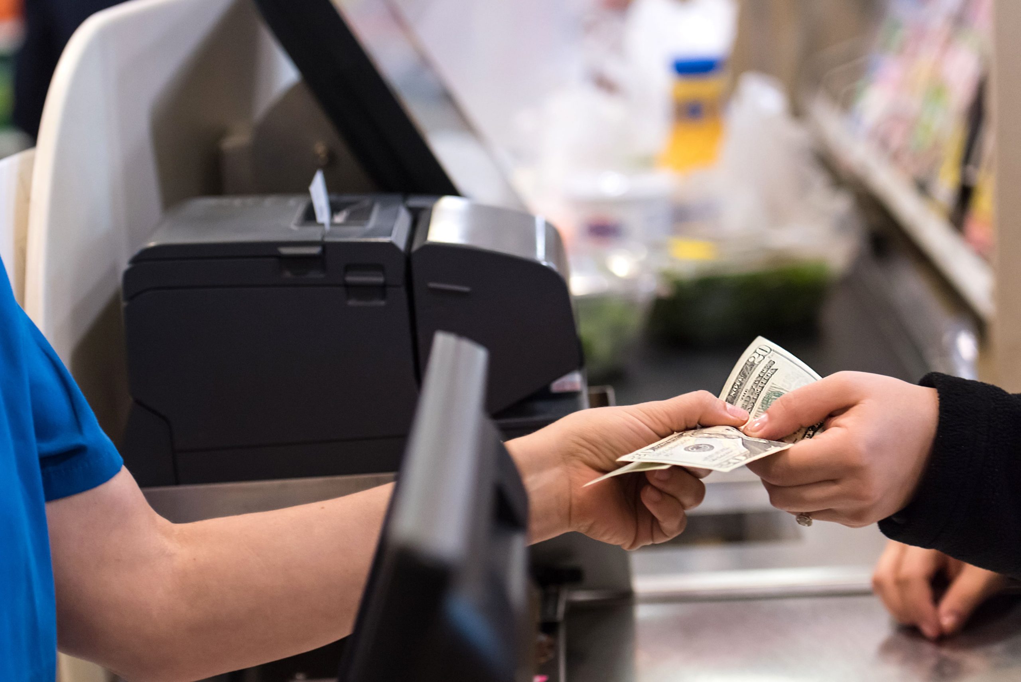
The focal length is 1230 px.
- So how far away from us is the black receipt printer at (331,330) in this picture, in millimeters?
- Roughly 774 mm from the viewpoint.
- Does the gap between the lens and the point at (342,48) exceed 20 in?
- yes
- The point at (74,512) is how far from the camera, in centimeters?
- Roughly 65.1 cm.
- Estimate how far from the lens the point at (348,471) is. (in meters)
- About 0.796 m from the camera.
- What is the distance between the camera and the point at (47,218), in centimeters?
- It's 75.7 cm away.
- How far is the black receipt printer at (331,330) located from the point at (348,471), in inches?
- I get 3.7 in.
